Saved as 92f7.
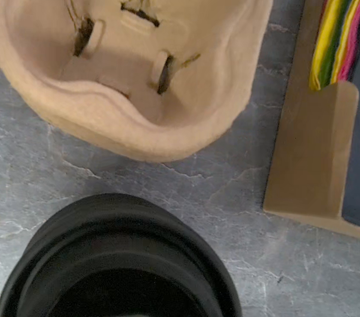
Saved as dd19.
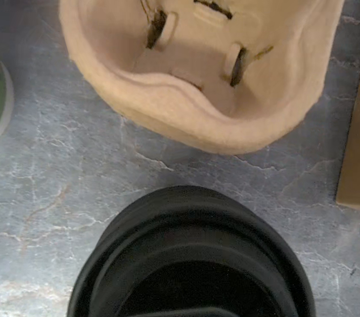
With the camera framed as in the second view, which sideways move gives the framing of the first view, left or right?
right
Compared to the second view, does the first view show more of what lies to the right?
yes
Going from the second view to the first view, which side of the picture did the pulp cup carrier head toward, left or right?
left
